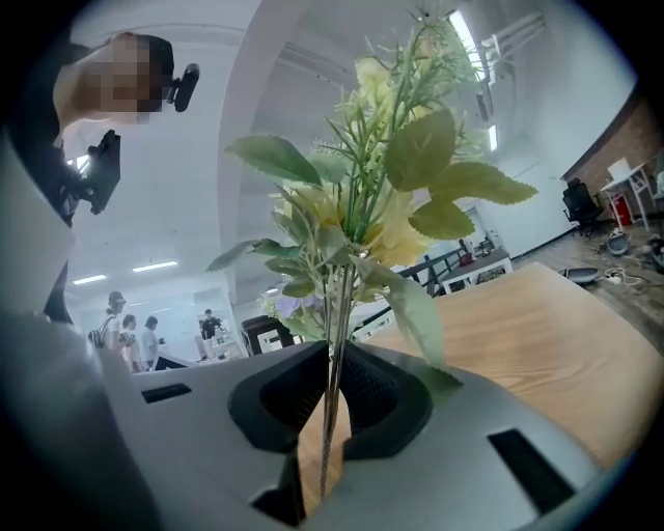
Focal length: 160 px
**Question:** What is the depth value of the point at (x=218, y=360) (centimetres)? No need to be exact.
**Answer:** 106

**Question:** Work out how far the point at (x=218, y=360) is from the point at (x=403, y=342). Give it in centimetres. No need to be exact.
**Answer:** 148

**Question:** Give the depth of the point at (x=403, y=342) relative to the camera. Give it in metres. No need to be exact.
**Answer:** 0.51

